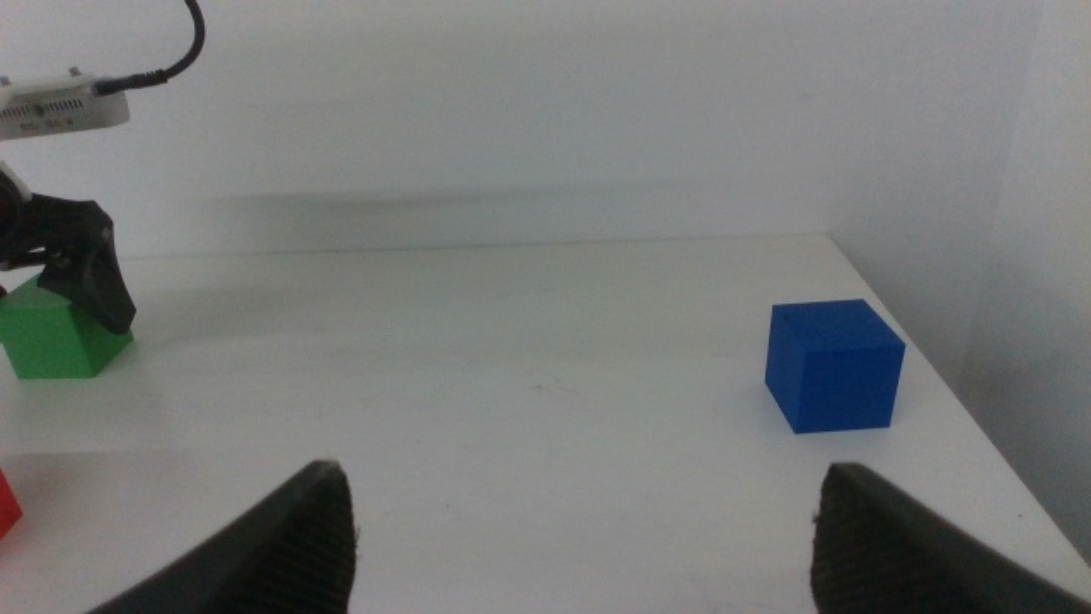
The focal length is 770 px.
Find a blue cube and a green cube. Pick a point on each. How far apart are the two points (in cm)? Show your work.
Blue cube: pixel (836, 357), depth ~ 37.3 cm
Green cube: pixel (58, 343), depth ~ 47.6 cm
Gap in the image plane ~ 43.8 cm
Depth gap = 47.6 - 37.3 = 10.3 cm
Distance = sqrt(gap in the image plane**2 + depth gap**2) = sqrt(43.8**2 + 10.3**2) = 45.0 cm
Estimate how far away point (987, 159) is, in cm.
61.5
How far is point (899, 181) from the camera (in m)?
0.624
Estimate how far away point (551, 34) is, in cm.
57.8
